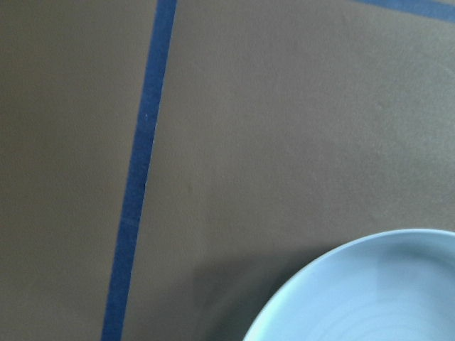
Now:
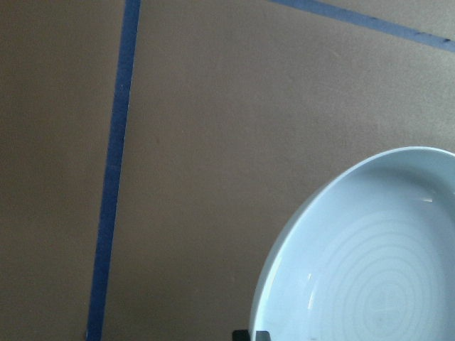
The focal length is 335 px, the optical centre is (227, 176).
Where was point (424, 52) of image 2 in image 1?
out of view
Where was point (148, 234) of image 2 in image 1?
[171, 314]
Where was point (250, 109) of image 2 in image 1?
[319, 148]
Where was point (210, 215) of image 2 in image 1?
[256, 293]
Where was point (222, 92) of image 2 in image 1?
[281, 124]
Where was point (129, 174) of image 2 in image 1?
[149, 231]
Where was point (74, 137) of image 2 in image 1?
[83, 181]
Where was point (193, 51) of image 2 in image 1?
[242, 69]
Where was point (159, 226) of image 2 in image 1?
[186, 305]
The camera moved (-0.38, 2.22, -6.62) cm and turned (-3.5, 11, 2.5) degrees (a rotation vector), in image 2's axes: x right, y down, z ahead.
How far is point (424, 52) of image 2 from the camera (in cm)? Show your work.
Same point in image 1: out of view, so can't triangulate
Depth by eye ≈ 29.2 cm
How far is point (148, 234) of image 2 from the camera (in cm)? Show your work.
Same point in image 1: (171, 314)
Lens distortion: small
Without the rotation = (171, 314) rotated by (3.5, -11, -2.5) degrees = (110, 301)
Shift in y = 301 - 234 = 67 px
Pixels from centre = 301 - 176 = 125 px
Depth = (focal length · move down - pixels from centre · move ahead) / shift = (335 · 2.22 - 125 · (-6.62)) / 67 = (743.7 - (-827.5)) / 67 = 1571.2 / 67 = 23.5 cm
